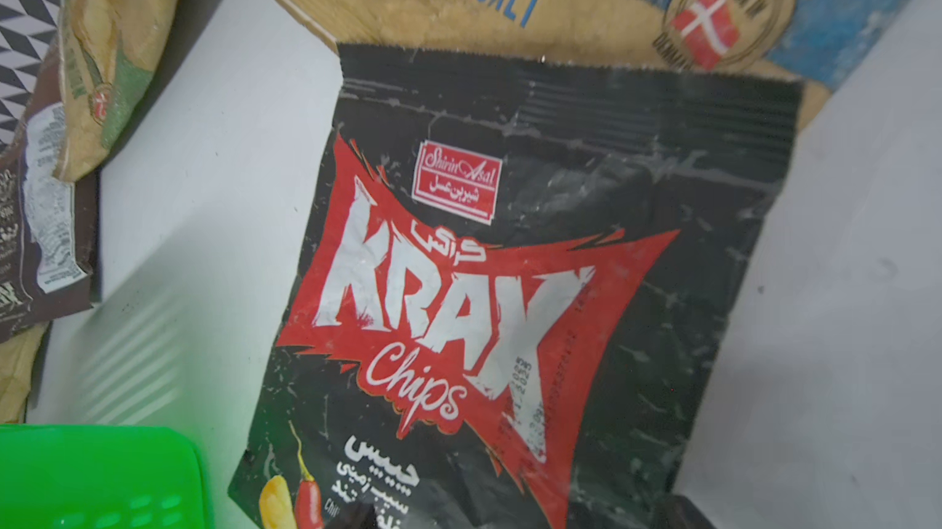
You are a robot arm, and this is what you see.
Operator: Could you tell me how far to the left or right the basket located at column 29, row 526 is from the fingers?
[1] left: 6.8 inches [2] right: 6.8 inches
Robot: [1]
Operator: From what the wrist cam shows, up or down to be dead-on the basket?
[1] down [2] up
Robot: [1]
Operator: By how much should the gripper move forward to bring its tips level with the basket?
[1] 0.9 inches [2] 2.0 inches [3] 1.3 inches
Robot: [3]
